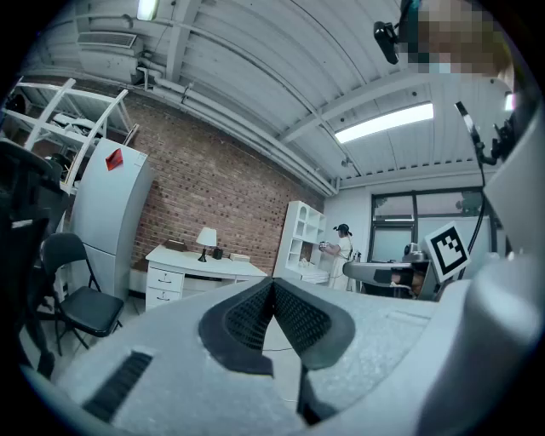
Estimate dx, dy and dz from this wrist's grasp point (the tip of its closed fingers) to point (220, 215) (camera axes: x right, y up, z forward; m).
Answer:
(-0.737, 0.057, 1.613)

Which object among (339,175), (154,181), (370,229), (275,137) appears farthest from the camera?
(339,175)

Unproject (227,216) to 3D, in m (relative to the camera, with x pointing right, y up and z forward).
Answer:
(-0.650, -0.021, 1.783)

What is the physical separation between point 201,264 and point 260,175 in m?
1.605

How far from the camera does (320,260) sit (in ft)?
8.756

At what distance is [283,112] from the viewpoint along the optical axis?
5.343 ft

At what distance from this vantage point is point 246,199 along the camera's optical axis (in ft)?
6.458

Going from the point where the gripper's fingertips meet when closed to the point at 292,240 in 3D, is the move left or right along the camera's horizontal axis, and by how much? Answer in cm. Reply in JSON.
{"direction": "right", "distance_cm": 32.5}

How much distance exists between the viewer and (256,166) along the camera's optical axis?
82.32 inches

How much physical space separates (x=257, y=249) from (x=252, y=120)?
7.119ft

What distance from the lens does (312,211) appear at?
249.6 cm

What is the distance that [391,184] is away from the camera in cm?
210.6

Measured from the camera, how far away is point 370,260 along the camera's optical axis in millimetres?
2277

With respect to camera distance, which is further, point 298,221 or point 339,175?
point 339,175

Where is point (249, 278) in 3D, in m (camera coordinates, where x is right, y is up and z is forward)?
(-0.255, -0.691, 1.318)

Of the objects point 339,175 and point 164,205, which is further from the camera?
point 339,175

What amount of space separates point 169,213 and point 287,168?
2.183 meters

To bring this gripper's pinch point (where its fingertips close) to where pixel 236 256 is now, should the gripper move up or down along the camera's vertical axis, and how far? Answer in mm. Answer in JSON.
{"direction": "down", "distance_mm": 519}

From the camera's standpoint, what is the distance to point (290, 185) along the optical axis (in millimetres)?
2566

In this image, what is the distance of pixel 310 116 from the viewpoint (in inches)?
60.65

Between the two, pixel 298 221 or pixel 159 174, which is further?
pixel 298 221

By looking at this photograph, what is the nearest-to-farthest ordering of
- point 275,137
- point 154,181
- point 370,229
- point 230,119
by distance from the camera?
1. point 154,181
2. point 230,119
3. point 275,137
4. point 370,229

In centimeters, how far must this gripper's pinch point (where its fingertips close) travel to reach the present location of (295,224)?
208.0

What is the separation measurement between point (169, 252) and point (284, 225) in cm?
180.5

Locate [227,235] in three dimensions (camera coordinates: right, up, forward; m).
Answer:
(-0.650, -0.290, 1.773)

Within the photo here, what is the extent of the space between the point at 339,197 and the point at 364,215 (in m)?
0.816

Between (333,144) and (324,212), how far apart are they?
5.687 ft
